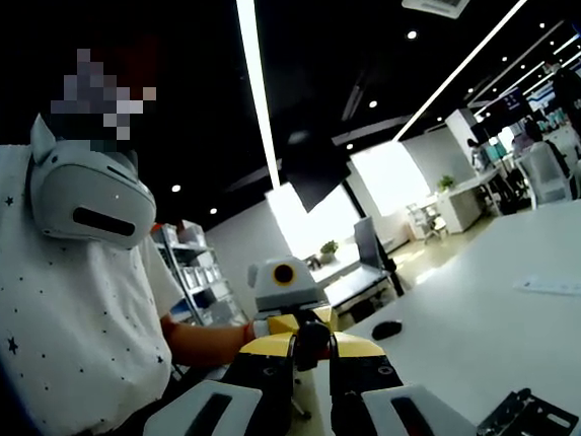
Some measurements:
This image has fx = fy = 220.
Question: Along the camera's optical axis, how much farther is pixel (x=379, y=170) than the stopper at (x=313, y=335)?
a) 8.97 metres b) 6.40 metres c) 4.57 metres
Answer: c) 4.57 metres

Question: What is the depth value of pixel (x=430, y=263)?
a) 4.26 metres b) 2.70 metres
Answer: b) 2.70 metres

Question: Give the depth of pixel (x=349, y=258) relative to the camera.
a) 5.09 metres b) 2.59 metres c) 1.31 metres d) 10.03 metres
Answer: b) 2.59 metres

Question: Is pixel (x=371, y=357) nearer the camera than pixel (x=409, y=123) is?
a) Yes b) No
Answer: a) Yes

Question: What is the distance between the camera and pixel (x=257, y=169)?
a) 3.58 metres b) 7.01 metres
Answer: a) 3.58 metres

